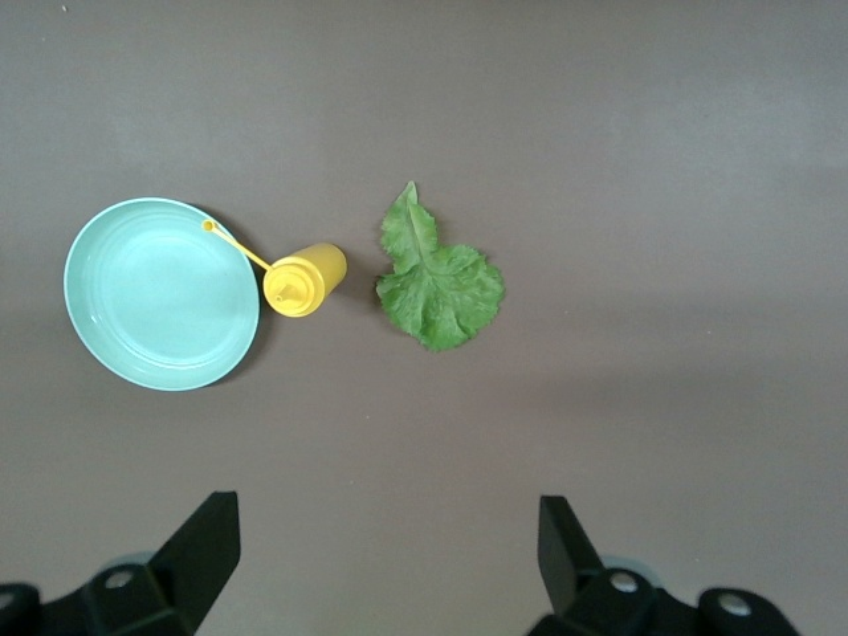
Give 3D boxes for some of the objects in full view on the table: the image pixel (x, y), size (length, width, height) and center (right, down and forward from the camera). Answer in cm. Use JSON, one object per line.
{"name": "yellow squeeze bottle", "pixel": [297, 284], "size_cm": [10.3, 4.6, 15.4], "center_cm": [-11.5, -6.1, 45.3]}
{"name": "green lettuce leaf", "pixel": [439, 294], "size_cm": [15.3, 10.8, 2.1], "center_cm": [0.4, -4.1, 52.3]}

